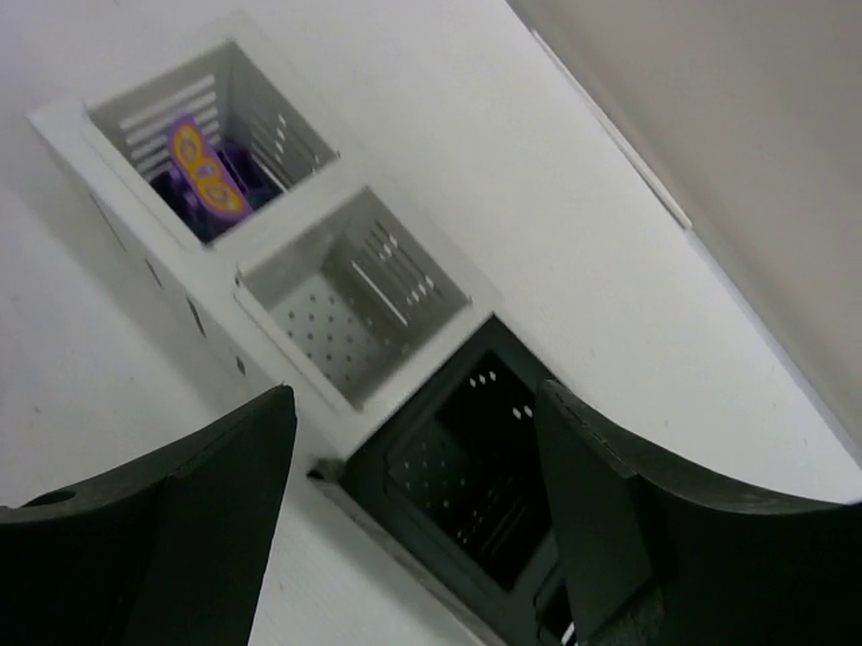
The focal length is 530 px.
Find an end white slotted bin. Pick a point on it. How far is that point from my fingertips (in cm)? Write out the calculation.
Where the fingertips would meet: pixel (415, 395), depth ≈ 14.9 cm
End white slotted bin: pixel (337, 295), depth ≈ 34.4 cm
Forward = object depth − fingertip depth = 34.4 − 14.9 = 19.5 cm
Right of the fingertips ≈ -5.7 cm
Down from the fingertips ≈ -3.9 cm
Distance = √(forward² + right² + down²) = √(19.5² + (-5.7)² + (-3.9)²) = 20.7 cm
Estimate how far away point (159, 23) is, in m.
0.370
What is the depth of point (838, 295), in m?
0.454
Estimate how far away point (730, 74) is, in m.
0.411
